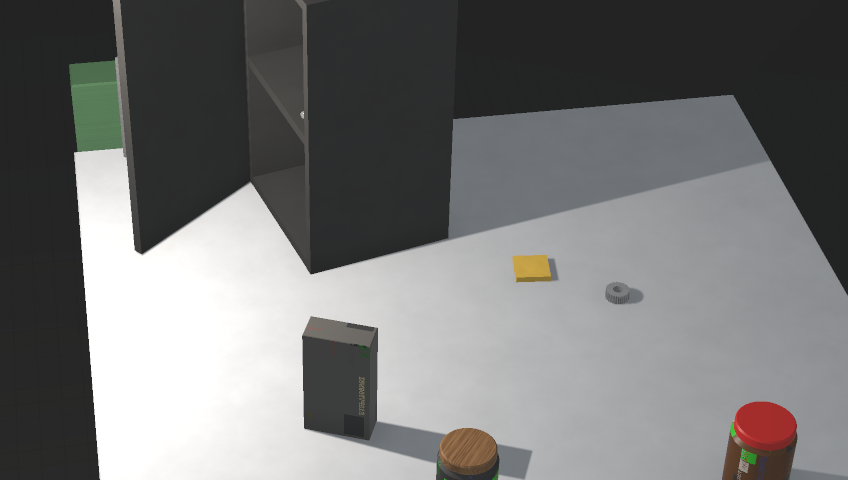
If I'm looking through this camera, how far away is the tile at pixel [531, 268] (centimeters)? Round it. ~271 cm
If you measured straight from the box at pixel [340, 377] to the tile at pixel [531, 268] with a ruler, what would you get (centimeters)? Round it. ~44 cm
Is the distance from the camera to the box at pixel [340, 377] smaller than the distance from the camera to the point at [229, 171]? Yep
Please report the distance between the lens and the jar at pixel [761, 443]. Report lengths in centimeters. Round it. ~229 cm
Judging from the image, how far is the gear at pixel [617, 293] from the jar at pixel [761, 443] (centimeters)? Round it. ~43 cm
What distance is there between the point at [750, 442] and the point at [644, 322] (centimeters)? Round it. ~37 cm
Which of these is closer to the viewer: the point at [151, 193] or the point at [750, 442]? The point at [750, 442]
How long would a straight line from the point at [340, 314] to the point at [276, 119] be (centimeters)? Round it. ~35 cm
